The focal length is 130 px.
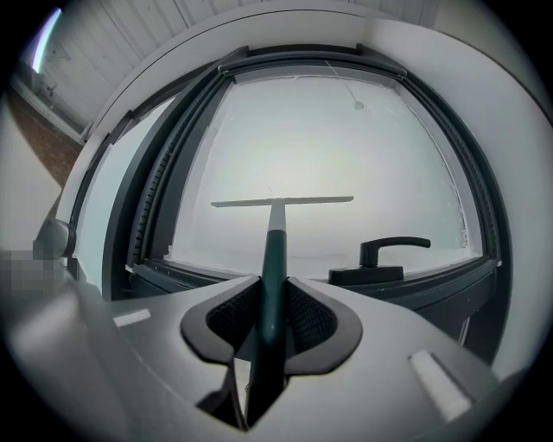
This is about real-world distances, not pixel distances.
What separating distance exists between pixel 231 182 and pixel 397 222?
34.4 cm

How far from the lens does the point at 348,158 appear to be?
0.810 ft

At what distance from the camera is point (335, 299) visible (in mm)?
64

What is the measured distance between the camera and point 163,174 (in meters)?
0.223

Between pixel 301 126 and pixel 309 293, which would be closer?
pixel 309 293

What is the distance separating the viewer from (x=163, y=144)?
23.0 cm

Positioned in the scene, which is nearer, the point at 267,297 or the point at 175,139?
the point at 267,297

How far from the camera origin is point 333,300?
2.48 inches

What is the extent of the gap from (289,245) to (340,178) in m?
0.162

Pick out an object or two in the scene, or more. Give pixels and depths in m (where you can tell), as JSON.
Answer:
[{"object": "window handle", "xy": [370, 253]}, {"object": "blade", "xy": [282, 201]}, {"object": "dark green handle", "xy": [275, 268], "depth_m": 0.104}]

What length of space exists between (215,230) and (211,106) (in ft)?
1.375

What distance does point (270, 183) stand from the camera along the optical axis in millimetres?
252

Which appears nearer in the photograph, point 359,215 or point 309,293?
point 309,293

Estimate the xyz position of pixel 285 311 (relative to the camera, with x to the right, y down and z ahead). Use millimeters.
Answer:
(7, 74, 91)

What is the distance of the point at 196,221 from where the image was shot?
0.251 meters

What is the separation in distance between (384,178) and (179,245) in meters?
0.460

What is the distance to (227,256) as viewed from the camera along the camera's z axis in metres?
0.222

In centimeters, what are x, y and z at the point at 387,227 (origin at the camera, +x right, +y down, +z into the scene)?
(20.2, 1.7, 19.7)
